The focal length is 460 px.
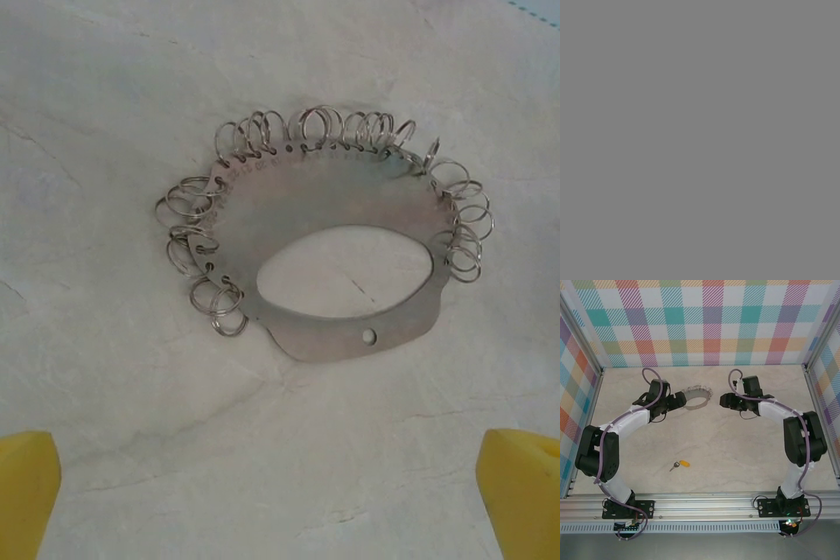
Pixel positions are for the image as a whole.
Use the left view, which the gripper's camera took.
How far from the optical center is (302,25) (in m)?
0.273

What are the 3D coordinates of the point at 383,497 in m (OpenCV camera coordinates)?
(0.052, 0.109, 0.229)

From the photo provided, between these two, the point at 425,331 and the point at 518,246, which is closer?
the point at 425,331

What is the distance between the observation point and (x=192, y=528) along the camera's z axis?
0.188m

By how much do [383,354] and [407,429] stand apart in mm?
41

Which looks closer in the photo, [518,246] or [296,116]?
[296,116]

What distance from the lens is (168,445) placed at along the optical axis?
0.627 feet

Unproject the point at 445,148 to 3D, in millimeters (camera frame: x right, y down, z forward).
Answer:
(108, -86, 302)

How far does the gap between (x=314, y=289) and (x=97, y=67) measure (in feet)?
0.495

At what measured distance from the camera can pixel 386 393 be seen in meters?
0.242

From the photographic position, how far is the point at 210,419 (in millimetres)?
201

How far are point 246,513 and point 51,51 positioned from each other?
8.94 inches

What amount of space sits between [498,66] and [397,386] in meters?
0.259

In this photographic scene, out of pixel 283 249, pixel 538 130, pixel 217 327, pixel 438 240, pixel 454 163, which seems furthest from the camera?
pixel 538 130

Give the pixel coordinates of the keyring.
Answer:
(329, 204)

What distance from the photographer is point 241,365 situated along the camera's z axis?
0.212m

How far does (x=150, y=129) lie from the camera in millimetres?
218

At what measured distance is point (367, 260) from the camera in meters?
0.256
